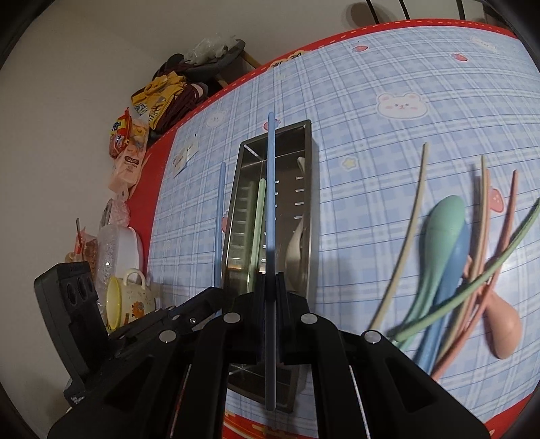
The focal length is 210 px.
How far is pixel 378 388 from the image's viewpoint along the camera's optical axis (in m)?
0.039

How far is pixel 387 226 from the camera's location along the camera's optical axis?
0.549 feet

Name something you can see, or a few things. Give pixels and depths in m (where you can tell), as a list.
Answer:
- mug (132,297): 0.292 m
- pale green chopstick (258,219): 0.244 m
- pink spoon (503,331)
- teal spoon (442,219): 0.122 m
- cream chopstick (414,216): 0.153 m
- blue spoon (452,270)

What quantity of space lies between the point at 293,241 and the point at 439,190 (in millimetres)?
152

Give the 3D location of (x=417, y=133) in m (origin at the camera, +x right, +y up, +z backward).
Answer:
(0.160, 0.098, -0.165)

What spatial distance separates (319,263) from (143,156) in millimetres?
717

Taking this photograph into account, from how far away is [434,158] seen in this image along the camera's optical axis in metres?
0.151

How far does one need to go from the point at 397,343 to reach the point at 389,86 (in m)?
0.293

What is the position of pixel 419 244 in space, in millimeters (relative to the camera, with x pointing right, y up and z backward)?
(131, -17, -146)

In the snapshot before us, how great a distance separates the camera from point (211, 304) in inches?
6.47

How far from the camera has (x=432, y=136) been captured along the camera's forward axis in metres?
0.154

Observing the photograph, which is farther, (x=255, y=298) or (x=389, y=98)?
(x=389, y=98)

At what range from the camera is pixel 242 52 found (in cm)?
78.2

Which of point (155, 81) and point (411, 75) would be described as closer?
point (411, 75)

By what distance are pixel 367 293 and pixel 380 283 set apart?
0.015 meters

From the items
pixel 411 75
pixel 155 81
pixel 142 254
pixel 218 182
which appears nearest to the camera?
pixel 411 75

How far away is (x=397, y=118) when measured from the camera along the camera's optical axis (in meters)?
0.182

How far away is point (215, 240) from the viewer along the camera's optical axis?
273 mm
